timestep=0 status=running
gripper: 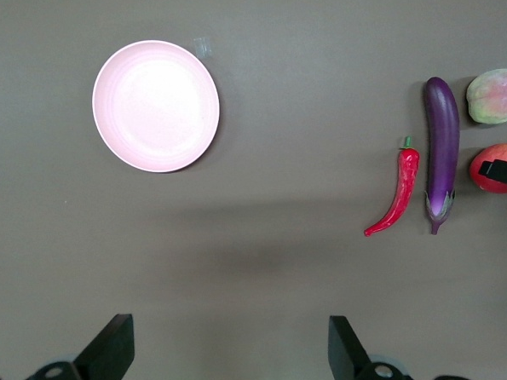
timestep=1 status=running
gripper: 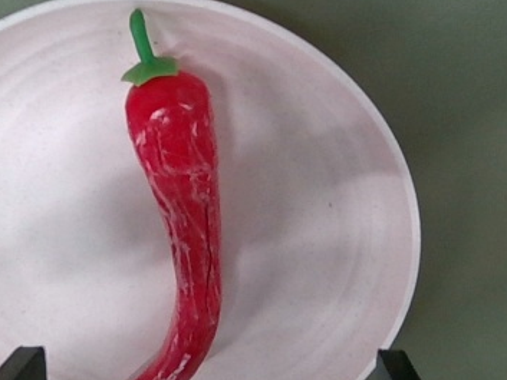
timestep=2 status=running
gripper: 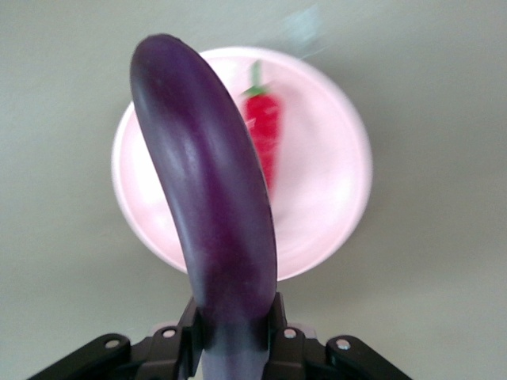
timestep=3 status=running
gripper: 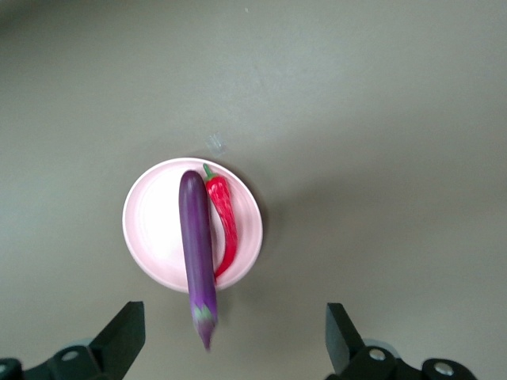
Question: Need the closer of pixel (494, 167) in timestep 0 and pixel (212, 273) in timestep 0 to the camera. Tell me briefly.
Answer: Looks like pixel (494, 167) in timestep 0.

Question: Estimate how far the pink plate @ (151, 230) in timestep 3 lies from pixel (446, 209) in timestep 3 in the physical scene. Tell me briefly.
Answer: 41.2 centimetres

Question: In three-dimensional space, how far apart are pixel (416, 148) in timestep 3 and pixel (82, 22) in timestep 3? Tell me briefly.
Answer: Around 45.9 centimetres, point to point.

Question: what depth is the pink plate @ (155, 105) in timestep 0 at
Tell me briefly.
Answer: That's 52.7 centimetres.

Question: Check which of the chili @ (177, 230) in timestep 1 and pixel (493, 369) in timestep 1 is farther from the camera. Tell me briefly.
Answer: Pixel (493, 369) in timestep 1 is the farther one.

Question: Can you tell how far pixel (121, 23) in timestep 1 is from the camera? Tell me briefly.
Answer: Approximately 17.8 centimetres.

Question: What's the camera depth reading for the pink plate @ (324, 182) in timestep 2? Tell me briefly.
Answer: Somewhere near 25.4 centimetres.

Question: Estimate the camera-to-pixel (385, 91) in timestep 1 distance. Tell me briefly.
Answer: Estimated at 20.3 centimetres.

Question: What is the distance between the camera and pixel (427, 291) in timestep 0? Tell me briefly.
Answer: I'd say 58.1 centimetres.

